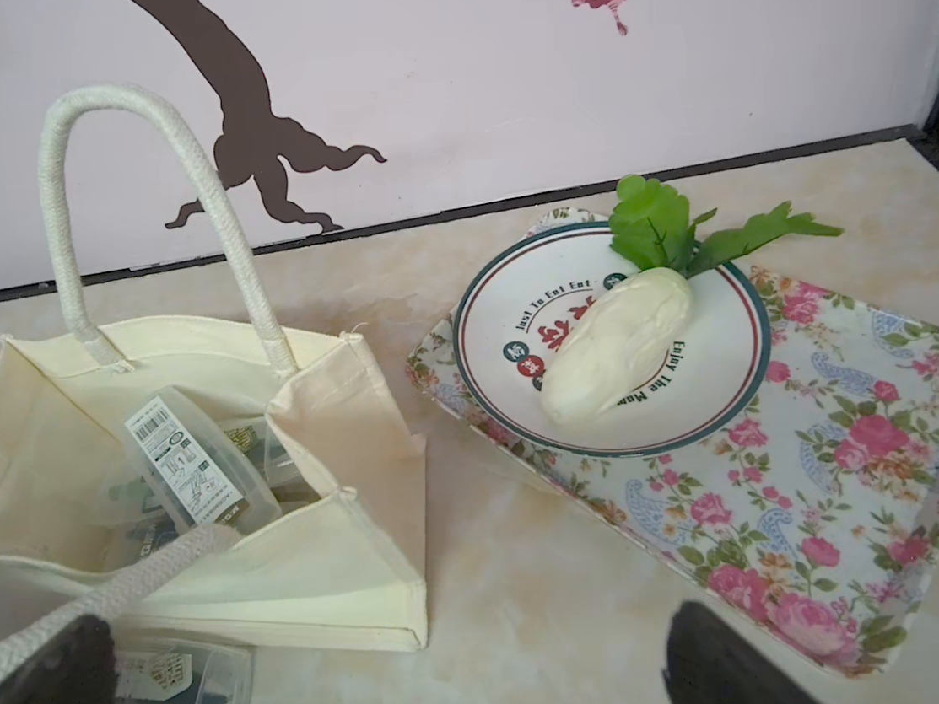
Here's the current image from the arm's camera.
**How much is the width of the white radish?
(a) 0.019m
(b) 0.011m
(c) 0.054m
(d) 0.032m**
c

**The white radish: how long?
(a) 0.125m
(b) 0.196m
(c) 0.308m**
a

